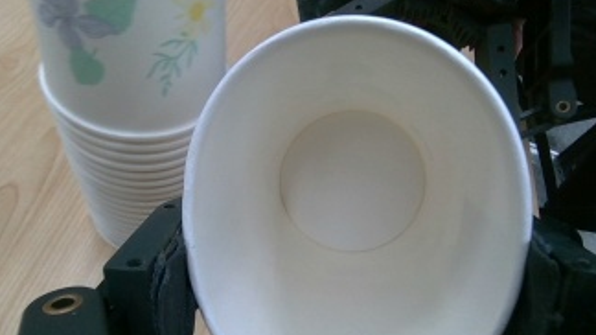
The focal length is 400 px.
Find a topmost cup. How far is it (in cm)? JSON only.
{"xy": [133, 50], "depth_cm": 12.2}
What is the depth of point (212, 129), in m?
0.083
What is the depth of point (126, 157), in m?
0.154
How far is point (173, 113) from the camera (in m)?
0.143
